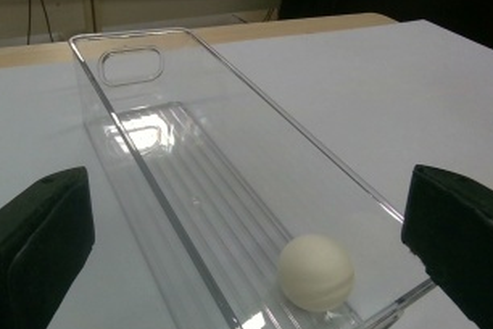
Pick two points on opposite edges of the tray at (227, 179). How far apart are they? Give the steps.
Real size ~ 13.0 cm
Opposite edges: (132, 231), (322, 144)
Apparent size = sqrt((322 - 132)**2 + (231 - 144)**2) = 209 px
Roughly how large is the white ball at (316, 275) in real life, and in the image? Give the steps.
Real size ~ 3.7 cm
Opposite edges: (316, 236), (316, 310)
Apparent size = 310 - 236 = 74 px
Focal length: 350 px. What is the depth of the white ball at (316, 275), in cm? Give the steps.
Depth = focal length * real size / apparent size = 350 * 3.7 / 74 = 17.5 cm
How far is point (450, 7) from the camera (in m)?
0.998
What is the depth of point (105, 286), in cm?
19.9
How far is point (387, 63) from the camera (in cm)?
47.9
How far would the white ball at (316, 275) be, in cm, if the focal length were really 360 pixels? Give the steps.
Depth = focal length * real size / apparent size = 360 * 3.7 / 74 = 18.0 cm
